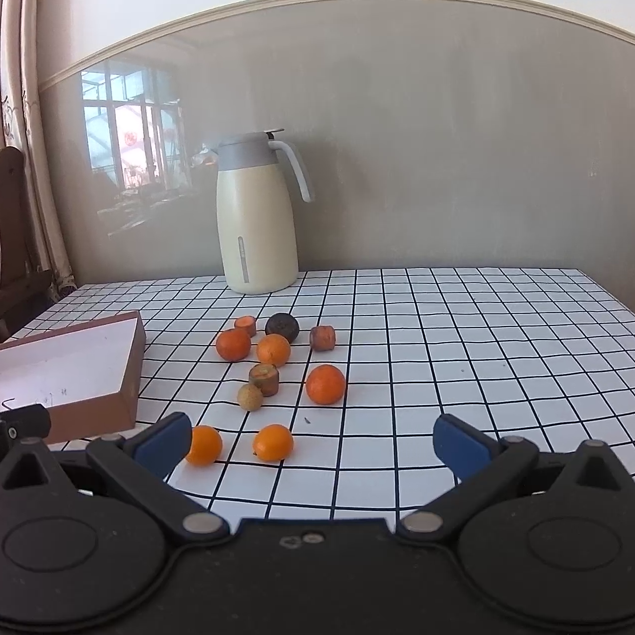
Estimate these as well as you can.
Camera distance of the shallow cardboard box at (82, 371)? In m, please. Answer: 0.436 m
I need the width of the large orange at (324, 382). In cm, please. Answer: 3.8 cm
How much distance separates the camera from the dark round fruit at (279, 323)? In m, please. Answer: 0.466 m
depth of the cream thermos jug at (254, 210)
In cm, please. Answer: 56.5 cm
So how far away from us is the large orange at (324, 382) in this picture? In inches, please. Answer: 13.7 in
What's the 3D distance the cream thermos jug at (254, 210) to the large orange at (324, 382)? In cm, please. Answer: 33.7 cm
